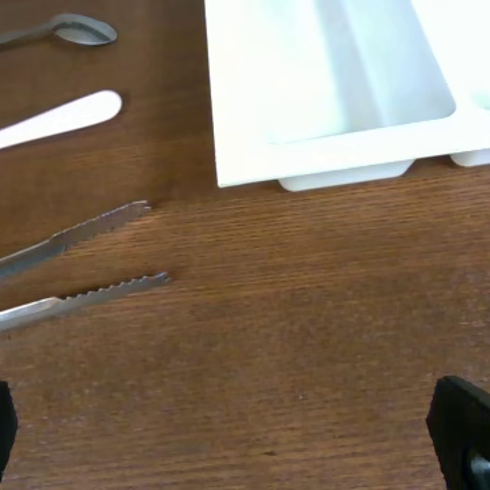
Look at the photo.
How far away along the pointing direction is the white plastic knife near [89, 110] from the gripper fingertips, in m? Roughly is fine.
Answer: 0.19
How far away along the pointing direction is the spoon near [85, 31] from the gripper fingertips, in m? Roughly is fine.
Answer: 0.25
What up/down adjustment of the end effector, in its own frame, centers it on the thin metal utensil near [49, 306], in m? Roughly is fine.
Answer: down by 0.04
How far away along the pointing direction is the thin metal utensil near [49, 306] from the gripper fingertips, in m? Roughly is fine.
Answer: 0.10
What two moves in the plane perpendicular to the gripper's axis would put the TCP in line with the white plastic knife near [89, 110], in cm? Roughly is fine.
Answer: left by 8 / up by 3
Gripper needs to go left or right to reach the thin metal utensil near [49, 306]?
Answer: left
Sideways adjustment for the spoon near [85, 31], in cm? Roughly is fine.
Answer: left by 9
